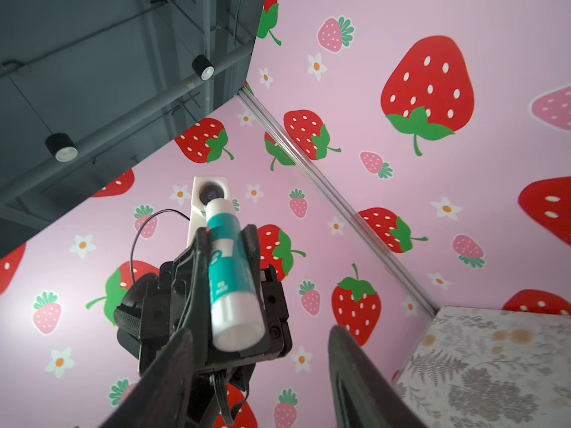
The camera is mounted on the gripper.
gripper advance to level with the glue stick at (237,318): 0.6 centimeters.
